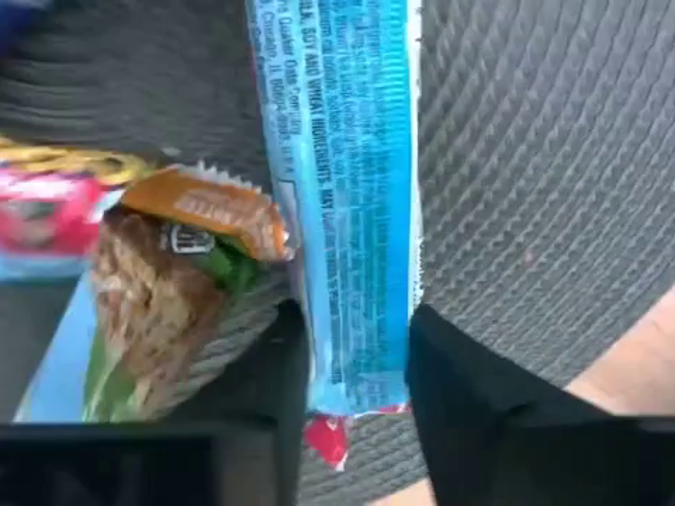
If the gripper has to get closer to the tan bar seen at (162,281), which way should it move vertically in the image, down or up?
up
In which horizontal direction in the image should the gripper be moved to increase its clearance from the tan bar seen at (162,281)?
right
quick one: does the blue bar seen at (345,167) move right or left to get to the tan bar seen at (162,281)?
left
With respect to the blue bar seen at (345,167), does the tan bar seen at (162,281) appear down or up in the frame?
down
